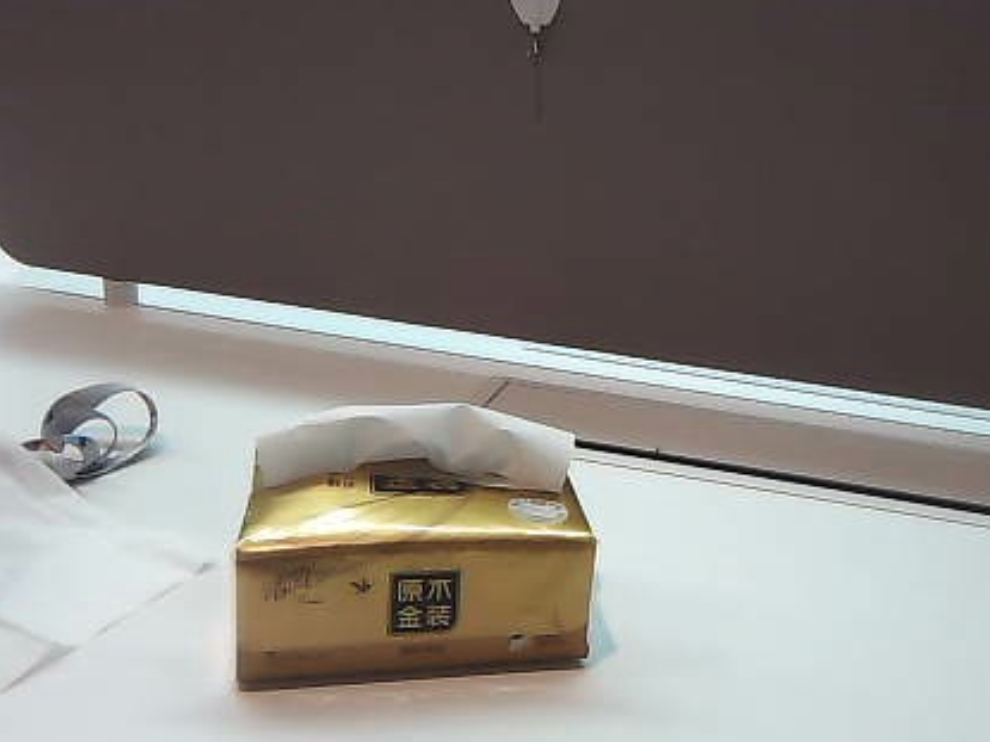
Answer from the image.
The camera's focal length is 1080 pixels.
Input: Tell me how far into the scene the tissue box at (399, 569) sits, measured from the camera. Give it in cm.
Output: 41 centimetres or so.
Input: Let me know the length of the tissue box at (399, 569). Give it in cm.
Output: My estimate is 13 centimetres.
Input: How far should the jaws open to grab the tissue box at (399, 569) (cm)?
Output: Maybe 9 centimetres.
